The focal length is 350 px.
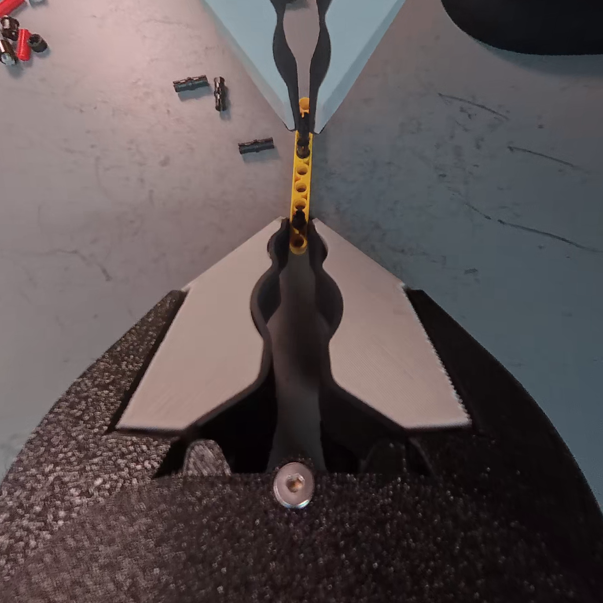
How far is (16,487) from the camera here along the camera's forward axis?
0.059m

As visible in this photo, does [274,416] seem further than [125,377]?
Yes

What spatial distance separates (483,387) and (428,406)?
0.013 meters

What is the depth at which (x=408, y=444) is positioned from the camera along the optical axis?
0.066 m

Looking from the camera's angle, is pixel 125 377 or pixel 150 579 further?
pixel 125 377

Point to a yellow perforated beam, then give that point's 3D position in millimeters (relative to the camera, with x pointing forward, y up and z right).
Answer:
(301, 185), at (149, 52, 0)

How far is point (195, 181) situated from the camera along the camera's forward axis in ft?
0.509

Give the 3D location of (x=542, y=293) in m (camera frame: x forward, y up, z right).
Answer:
(0.149, 0.005, 0.101)

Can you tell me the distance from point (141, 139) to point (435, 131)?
0.138m

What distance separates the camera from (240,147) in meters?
0.152

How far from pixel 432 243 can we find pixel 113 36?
7.32 inches

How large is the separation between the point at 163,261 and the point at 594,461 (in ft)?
0.612

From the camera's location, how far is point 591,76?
15.9 centimetres

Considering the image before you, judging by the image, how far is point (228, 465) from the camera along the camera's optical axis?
0.062 meters

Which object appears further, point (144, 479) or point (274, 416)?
point (274, 416)

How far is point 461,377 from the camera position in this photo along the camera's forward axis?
0.246 ft

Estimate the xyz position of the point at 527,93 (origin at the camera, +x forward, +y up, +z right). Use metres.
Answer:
(0.159, 0.102, 0.109)

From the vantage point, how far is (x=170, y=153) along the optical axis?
0.514 feet

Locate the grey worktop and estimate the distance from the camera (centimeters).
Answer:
(65, 249), 15.2 centimeters
